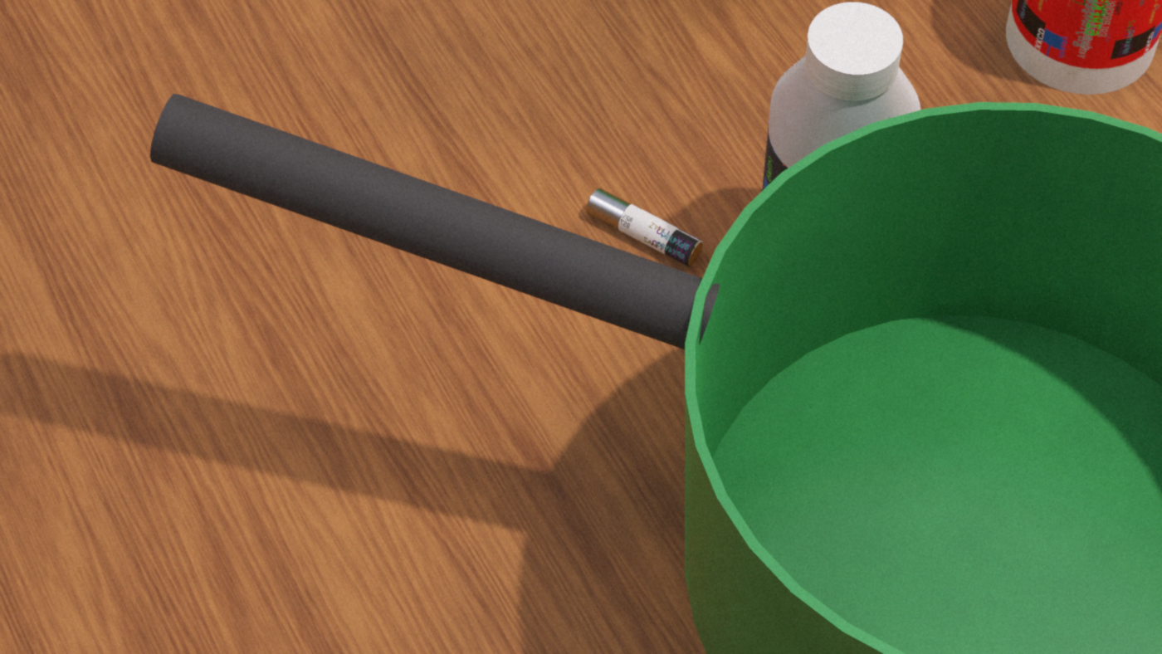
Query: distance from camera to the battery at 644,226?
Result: about 78.0 centimeters
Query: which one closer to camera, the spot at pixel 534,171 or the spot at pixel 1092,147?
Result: the spot at pixel 1092,147
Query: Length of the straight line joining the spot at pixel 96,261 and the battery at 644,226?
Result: about 19.9 centimeters
